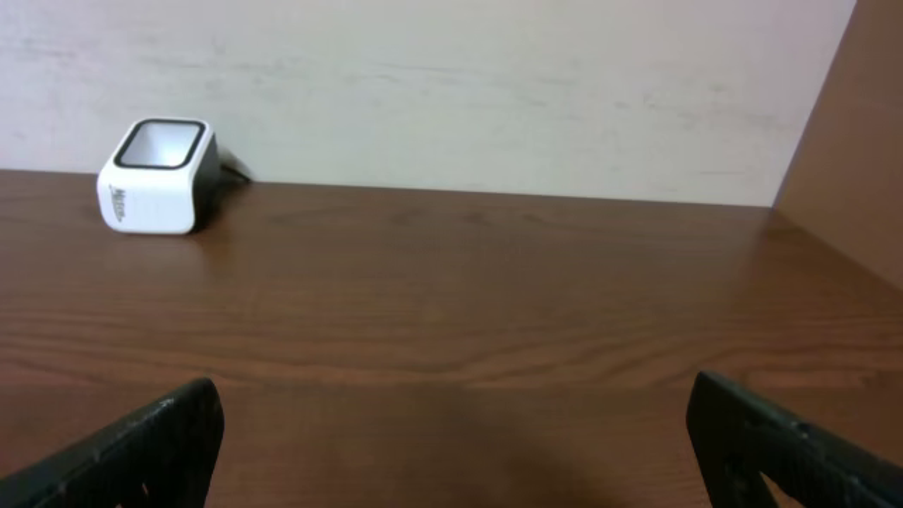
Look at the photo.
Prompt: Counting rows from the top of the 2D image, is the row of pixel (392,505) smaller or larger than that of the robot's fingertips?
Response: larger

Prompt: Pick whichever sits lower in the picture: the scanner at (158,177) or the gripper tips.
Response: the gripper tips

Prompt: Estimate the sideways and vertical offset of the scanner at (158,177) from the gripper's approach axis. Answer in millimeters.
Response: left: 278 millimeters, down: 44 millimeters

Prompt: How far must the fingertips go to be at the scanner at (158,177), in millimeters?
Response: 449 millimeters

